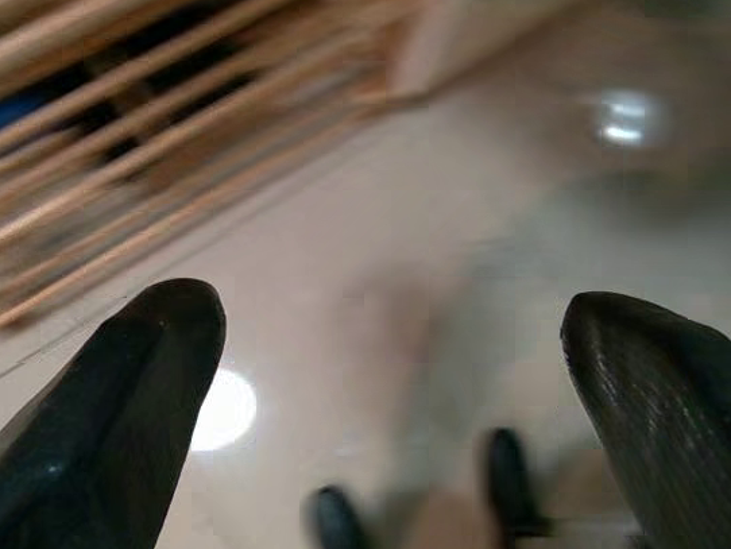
<question>What distance separates the spot at pixel (126, 339) from the camera? Use metres.</question>
<answer>Seen from the camera, the spot at pixel (126, 339) lies at a depth of 0.070 metres.</answer>
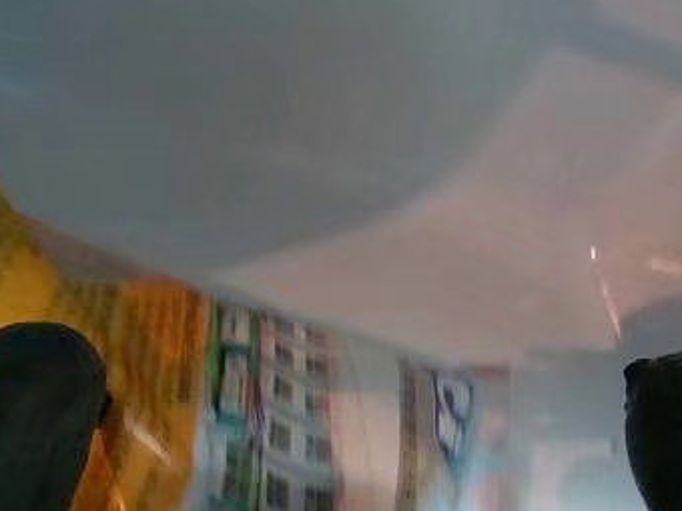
<question>What distance separates the spot at pixel (287, 277) from the camera? Use metres.</question>
<answer>Seen from the camera, the spot at pixel (287, 277) lies at a depth of 0.174 metres.</answer>
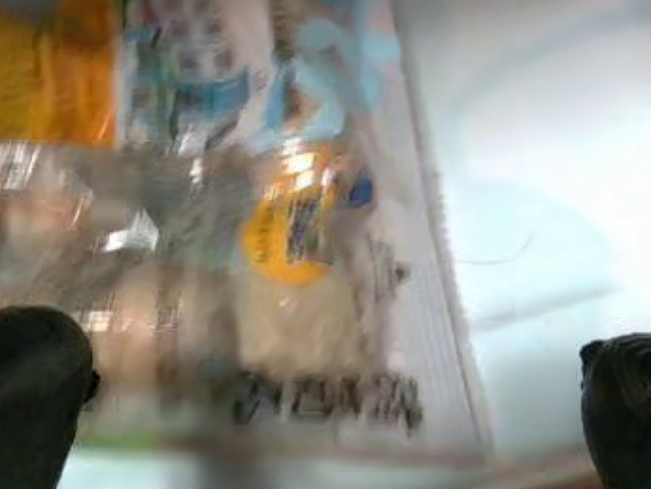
<question>What distance separates the spot at pixel (142, 244) from the camera? Use metres.</question>
<answer>Seen from the camera, the spot at pixel (142, 244) lies at a depth of 0.145 metres.</answer>
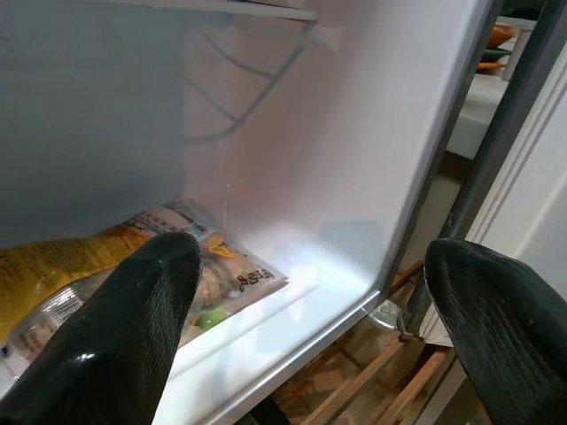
<question>What distance separates the spot at pixel (494, 278) from the camera? Use metres.</question>
<answer>Seen from the camera, the spot at pixel (494, 278) lies at a depth of 0.073 metres.</answer>
